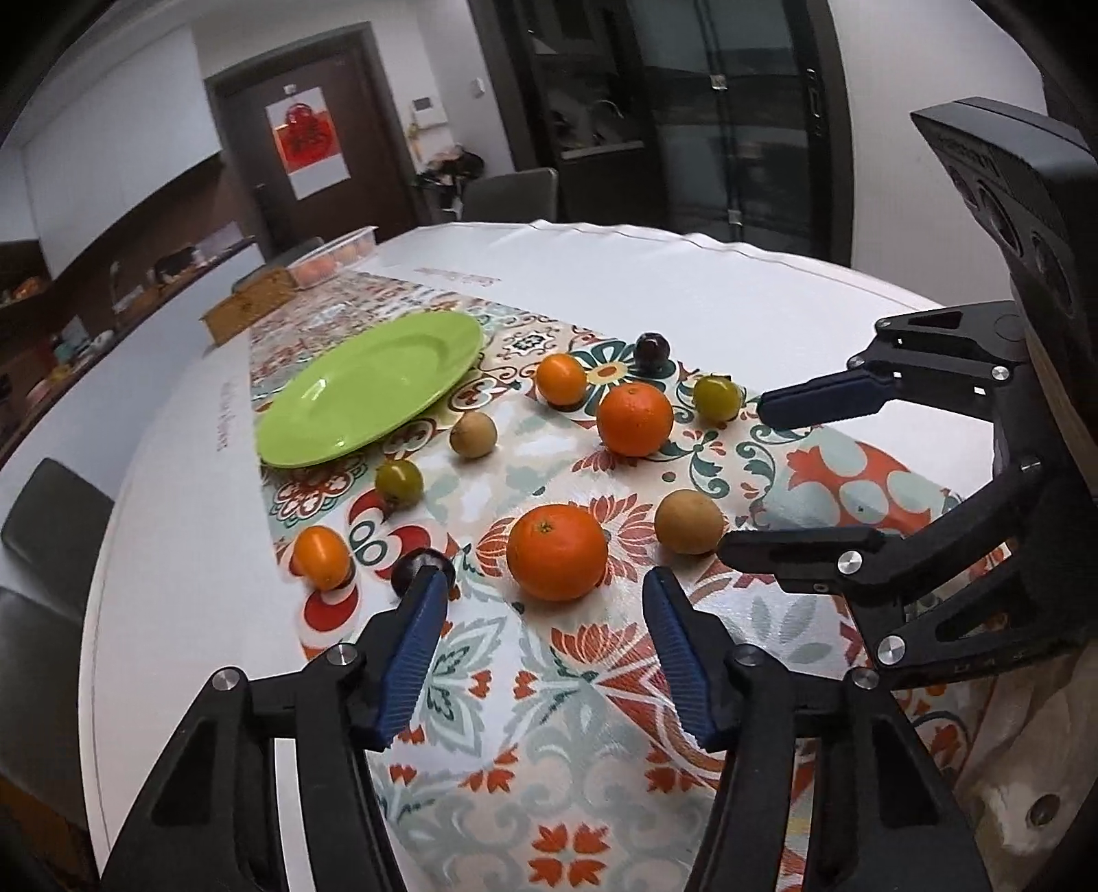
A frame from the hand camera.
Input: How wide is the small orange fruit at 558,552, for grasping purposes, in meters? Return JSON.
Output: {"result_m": 0.040}
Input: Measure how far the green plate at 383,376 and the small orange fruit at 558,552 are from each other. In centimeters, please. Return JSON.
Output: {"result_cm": 27.4}
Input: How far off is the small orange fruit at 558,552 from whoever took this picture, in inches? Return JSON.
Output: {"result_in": 6.1}
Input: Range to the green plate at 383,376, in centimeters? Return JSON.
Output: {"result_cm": 35.5}
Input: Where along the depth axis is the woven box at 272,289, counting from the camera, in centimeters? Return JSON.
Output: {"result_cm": 84.4}
